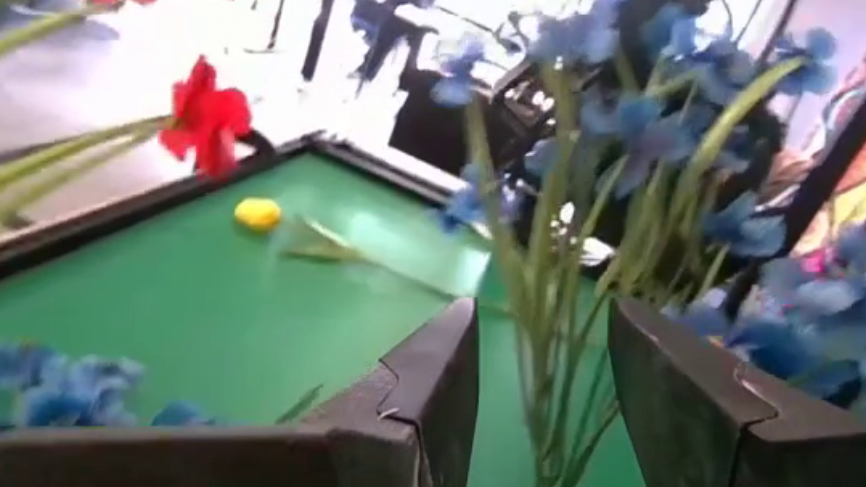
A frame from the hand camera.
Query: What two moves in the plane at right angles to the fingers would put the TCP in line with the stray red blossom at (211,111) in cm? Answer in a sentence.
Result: To face the stray red blossom at (211,111) head-on, the hand should translate 11.6 cm left and 3.2 cm up.
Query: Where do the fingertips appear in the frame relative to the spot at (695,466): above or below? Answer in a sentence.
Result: In the frame, the fingertips are above the spot at (695,466).
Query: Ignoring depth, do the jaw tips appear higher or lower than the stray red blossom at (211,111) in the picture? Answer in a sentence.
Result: In the picture, the jaw tips appear lower than the stray red blossom at (211,111).
